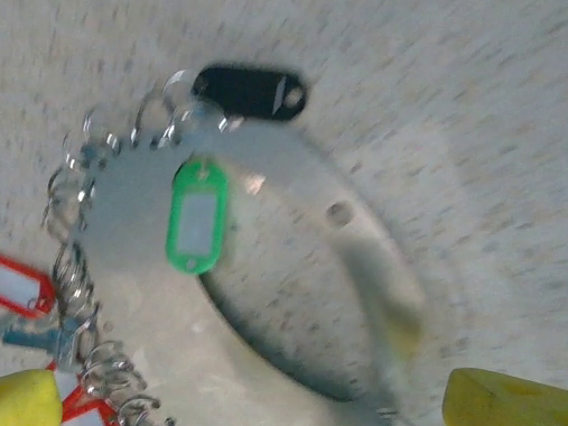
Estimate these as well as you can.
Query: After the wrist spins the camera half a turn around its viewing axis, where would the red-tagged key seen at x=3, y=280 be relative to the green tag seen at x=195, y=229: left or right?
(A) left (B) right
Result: (B) right
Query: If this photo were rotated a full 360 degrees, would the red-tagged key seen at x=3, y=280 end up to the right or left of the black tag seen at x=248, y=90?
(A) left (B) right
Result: (A) left
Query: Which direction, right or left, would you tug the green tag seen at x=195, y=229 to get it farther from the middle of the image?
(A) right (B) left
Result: (B) left
